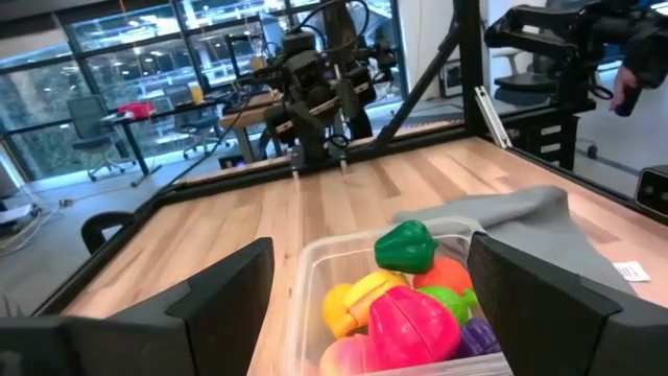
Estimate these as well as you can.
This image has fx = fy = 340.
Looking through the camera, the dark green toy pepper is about twenty-nine centimetres away.
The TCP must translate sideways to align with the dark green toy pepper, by five centimetres to the right.
